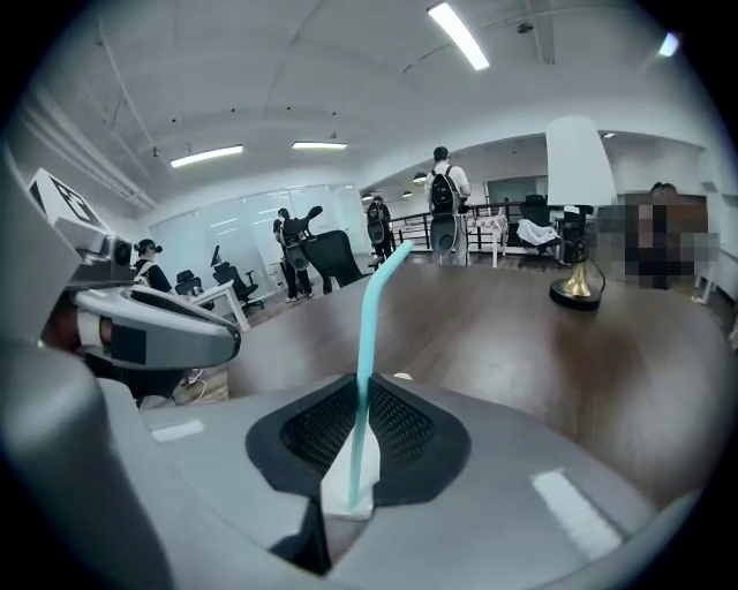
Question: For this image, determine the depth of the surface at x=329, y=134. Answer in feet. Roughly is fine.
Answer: Roughly 11 ft.

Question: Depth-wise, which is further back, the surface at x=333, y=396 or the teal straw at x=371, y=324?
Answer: The teal straw at x=371, y=324.

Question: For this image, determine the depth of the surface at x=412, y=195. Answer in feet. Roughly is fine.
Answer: About 15 ft from the camera.

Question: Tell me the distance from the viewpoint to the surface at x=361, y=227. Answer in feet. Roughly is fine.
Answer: It's 16 ft away.

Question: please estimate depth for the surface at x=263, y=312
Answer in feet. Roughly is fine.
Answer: 9 ft.

